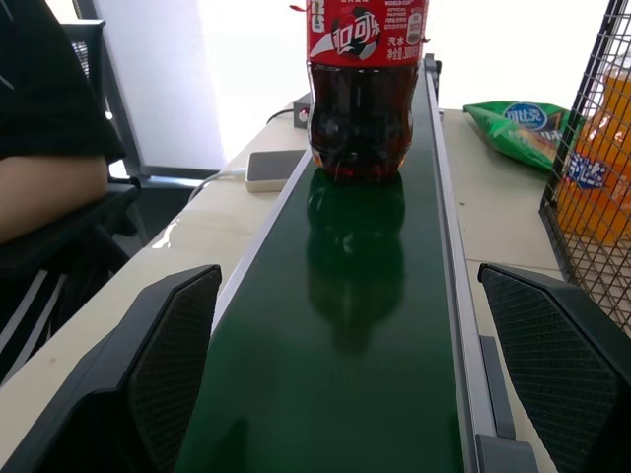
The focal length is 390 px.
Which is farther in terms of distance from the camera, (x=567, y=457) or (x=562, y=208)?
(x=562, y=208)

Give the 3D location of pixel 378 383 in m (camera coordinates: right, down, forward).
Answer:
(0.019, 0.044, 0.117)

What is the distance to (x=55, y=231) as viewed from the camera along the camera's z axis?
0.512 metres

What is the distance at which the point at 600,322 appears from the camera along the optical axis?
0.066m

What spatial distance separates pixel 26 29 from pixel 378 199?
0.492 meters

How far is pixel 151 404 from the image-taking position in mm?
62

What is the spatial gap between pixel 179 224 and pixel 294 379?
27.2 centimetres

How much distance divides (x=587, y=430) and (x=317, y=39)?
19.4cm

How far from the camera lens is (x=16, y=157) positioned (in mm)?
473

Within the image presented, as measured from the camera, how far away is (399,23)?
7.23 inches

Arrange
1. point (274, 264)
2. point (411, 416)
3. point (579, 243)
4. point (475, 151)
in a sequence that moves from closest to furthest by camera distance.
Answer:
point (411, 416) < point (274, 264) < point (579, 243) < point (475, 151)

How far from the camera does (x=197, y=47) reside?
0.906 metres

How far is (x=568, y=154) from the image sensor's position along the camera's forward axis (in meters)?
0.297

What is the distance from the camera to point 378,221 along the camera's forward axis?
195 mm

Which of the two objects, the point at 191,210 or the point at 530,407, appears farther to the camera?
the point at 191,210

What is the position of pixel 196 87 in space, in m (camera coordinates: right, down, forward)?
(-0.289, -0.370, 0.949)

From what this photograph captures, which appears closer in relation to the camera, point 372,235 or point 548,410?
point 548,410

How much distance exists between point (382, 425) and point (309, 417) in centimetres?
2.0

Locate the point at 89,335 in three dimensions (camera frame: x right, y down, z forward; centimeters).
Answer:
(-14.1, 6.1, 24.1)

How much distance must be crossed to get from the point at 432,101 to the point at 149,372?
400 mm

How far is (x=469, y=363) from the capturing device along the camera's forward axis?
121 mm

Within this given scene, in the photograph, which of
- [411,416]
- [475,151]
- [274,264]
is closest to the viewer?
[411,416]

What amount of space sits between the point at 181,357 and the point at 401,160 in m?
0.188
